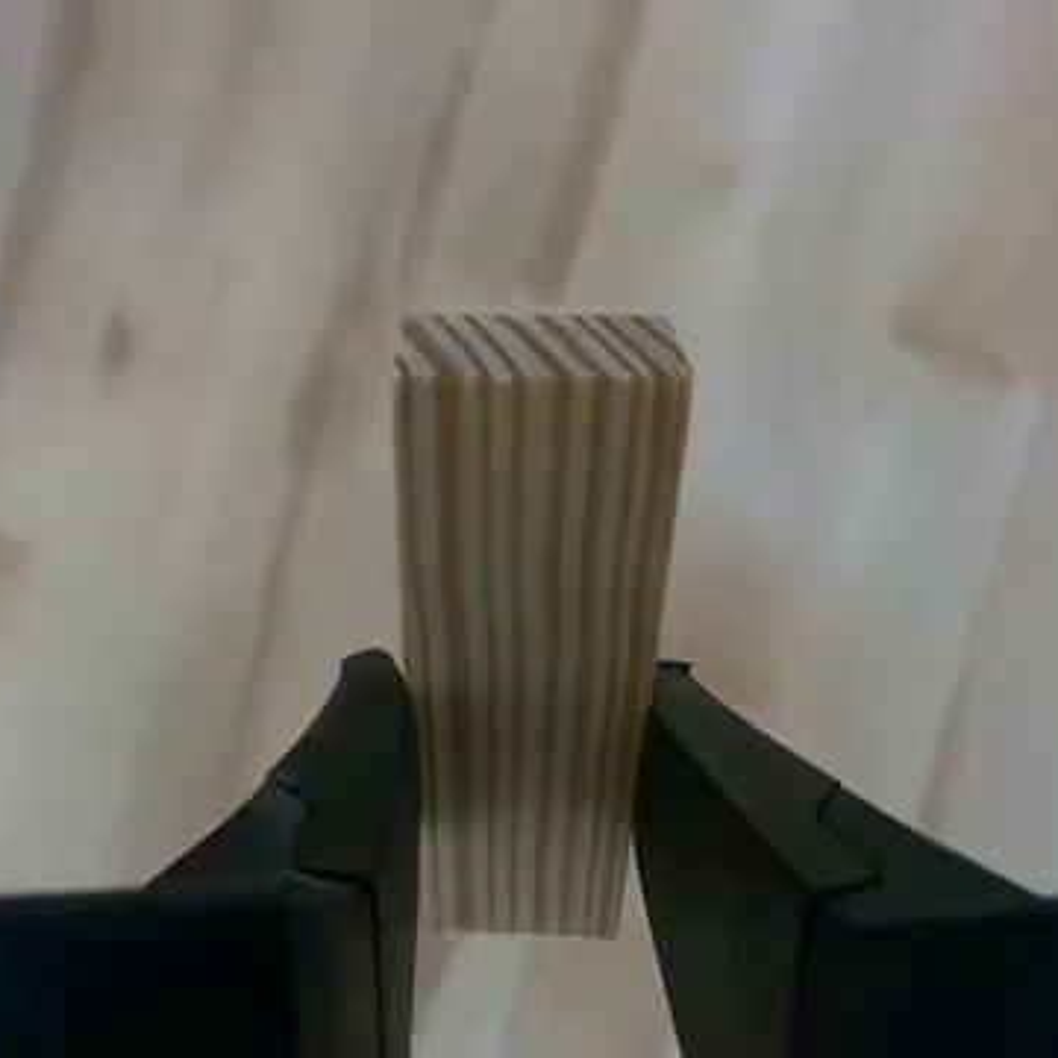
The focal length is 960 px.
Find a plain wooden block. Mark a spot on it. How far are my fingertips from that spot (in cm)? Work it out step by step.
Where the fingertips would meet: at (537, 705), depth ≈ 11.0 cm
Plain wooden block: at (542, 398), depth ≈ 7.7 cm
Forward = object depth - fingertip depth = 7.7 - 11.0 = -3.3 cm
Right of the fingertips ≈ -0.3 cm
Down from the fingertips ≈ -3.0 cm
Straight-line distance = √(forward² + right² + down²) = √((-3.3)² + (-0.3)² + (-3.0)²) = 4.5 cm
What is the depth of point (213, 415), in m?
0.29
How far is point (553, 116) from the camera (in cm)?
27.1
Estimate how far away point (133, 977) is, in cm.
3.6
